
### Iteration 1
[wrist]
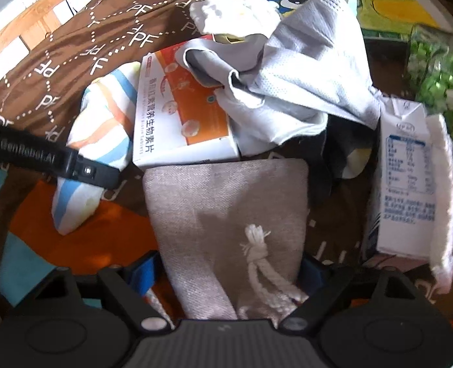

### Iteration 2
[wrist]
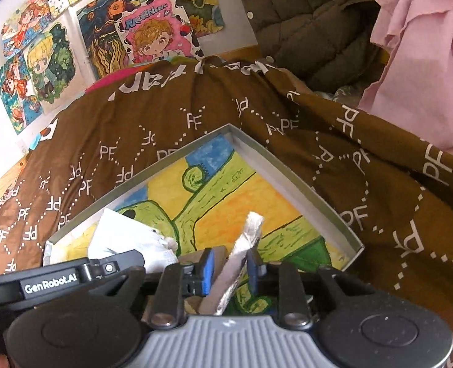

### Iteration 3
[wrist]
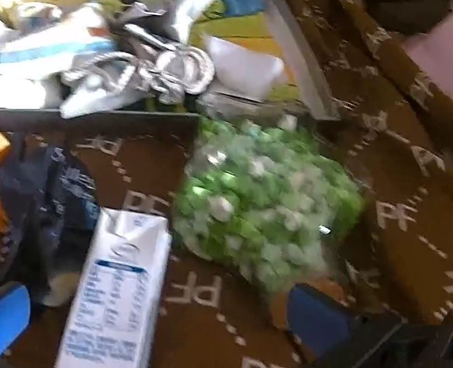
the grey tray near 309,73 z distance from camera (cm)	42.8
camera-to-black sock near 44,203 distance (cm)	22.7
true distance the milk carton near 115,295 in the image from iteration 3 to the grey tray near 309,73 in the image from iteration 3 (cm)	33.2
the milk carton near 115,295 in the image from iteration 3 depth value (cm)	19.1
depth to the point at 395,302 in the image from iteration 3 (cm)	24.7
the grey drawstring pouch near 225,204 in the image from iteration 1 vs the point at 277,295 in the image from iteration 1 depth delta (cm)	5.1
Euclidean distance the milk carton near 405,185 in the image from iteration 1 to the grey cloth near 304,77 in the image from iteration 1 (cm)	8.1
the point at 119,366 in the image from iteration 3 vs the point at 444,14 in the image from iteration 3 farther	point at 444,14 in the image from iteration 3
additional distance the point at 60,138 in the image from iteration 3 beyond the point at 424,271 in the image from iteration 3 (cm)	5.9
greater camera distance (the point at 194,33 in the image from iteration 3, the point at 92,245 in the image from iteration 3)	point at 194,33 in the image from iteration 3
